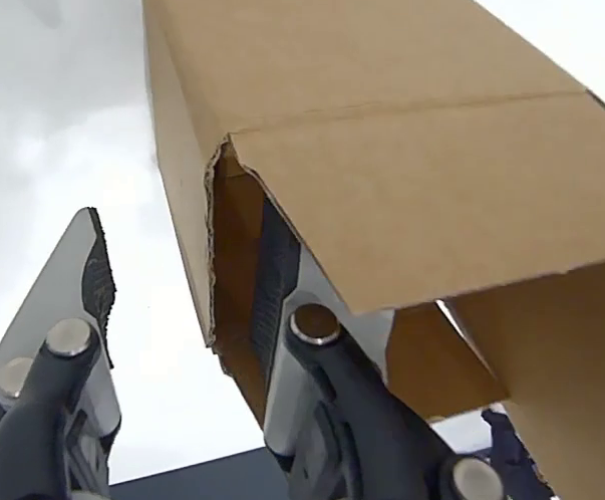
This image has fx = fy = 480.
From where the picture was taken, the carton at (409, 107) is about 9.5 centimetres away.
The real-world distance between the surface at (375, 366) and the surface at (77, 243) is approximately 7.0 centimetres.
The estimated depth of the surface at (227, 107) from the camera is 8.7 centimetres.
